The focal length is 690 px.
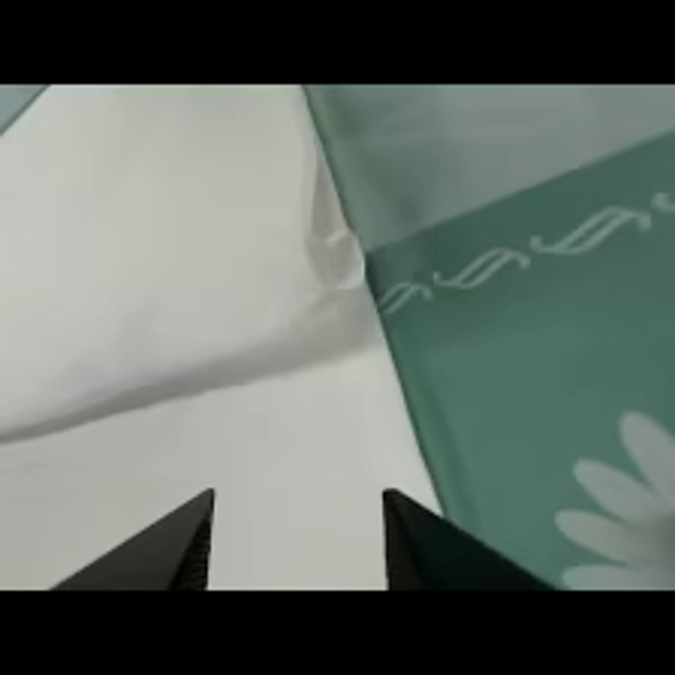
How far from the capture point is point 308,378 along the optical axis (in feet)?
0.945

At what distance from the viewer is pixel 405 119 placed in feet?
0.756

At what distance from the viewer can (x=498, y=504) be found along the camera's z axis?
24.7 centimetres

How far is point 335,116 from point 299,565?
19.6 centimetres

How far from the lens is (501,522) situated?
24.8cm

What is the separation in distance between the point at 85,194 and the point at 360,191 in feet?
0.518

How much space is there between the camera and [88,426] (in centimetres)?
39.6

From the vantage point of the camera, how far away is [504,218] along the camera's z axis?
221 mm

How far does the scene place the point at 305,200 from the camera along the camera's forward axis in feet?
0.867

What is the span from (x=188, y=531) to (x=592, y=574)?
0.150 m

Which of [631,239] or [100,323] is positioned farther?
[100,323]

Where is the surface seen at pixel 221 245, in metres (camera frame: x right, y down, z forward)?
(-0.031, -0.056, 0.297)

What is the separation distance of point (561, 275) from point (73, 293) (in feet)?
0.844

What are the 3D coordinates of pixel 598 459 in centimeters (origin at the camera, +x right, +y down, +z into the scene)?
(9.7, 2.7, 22.1)

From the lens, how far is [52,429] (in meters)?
0.418

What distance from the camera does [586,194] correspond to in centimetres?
20.2

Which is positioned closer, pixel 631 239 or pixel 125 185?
pixel 631 239

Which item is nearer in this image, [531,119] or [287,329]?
[531,119]

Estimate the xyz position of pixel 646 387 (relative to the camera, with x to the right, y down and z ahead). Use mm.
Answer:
(106, 4, 208)

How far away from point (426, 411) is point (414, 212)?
0.073 meters

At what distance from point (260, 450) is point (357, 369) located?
0.231ft
